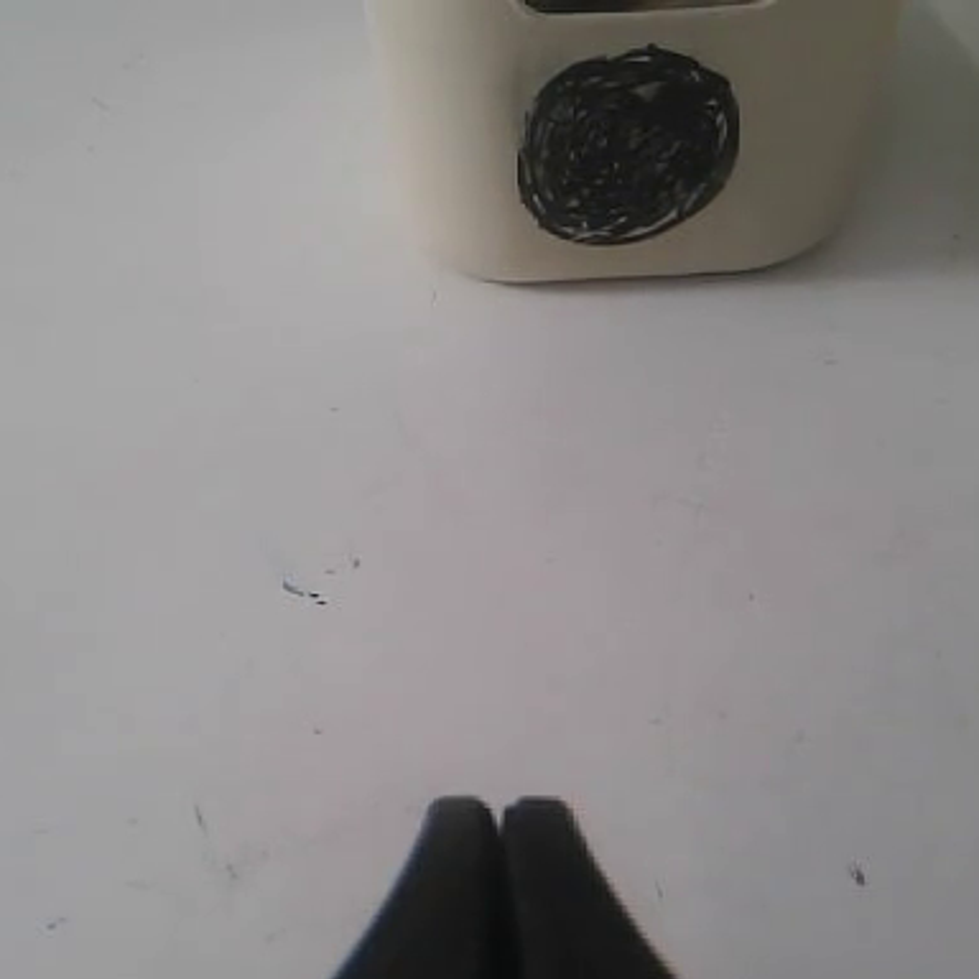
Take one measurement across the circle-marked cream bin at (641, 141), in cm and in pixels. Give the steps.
True size ~ 15.1 cm
Edges: (393, 140), (865, 140)
Size in pixels = 865 - 393 = 472 px
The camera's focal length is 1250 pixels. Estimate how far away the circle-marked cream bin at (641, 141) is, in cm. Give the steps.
Depth = focal length * true size / size in pixels = 1250 * 15.1 / 472 = 40.0 cm
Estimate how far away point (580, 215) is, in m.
0.401
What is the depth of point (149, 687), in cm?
30.2
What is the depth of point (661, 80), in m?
0.368
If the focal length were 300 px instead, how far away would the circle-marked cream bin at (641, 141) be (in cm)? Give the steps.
Depth = focal length * true size / size in pixels = 300 * 15.1 / 472 = 9.6 cm
